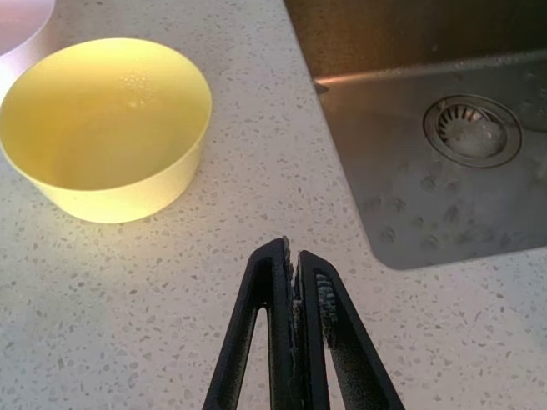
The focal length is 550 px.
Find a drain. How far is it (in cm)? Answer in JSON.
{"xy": [471, 125], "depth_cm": 66.6}
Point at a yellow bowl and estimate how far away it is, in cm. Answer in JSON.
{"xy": [104, 112], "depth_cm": 35.4}
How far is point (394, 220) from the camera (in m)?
0.601
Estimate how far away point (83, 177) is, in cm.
33.5
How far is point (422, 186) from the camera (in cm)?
62.4
